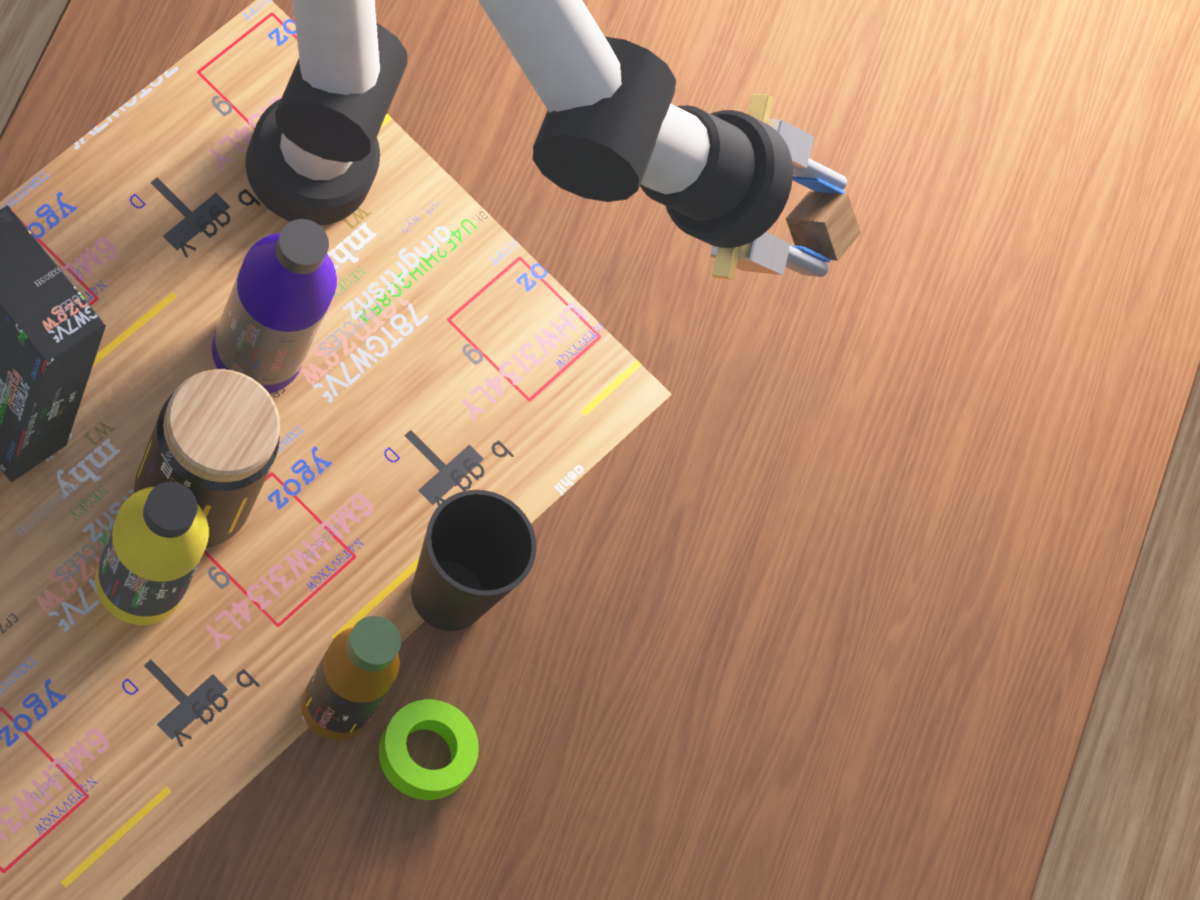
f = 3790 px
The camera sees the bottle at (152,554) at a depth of 2.21 m.
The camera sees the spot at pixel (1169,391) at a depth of 2.55 m.
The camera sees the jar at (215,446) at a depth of 2.22 m.
